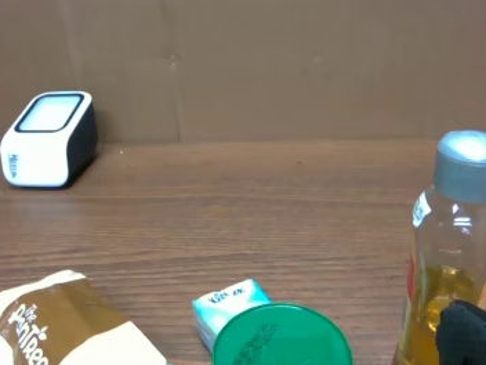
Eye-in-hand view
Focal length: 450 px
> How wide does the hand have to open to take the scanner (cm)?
roughly 11.6cm
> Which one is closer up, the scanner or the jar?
The jar is nearer the lens.
